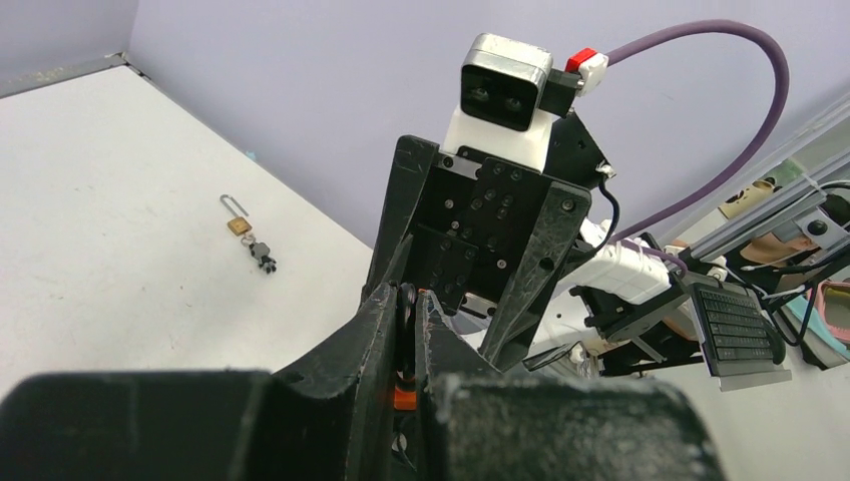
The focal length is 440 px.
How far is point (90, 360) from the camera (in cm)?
48.9
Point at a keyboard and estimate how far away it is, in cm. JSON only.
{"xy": [739, 341], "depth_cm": 72.3}
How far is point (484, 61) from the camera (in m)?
0.218
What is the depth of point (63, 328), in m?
0.492
